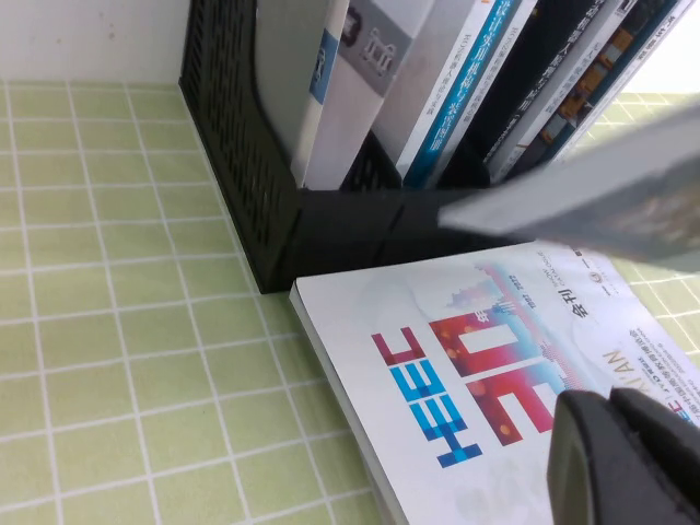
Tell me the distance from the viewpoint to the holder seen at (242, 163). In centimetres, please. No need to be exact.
Close to 52 centimetres.
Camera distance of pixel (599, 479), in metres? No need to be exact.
Roughly 0.08 metres.
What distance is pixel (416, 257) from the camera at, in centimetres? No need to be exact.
Somewhere near 54 centimetres.
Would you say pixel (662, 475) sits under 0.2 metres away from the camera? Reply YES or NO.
YES
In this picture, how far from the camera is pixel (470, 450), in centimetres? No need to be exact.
I'd say 42 centimetres.
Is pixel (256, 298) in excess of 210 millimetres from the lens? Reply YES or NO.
YES
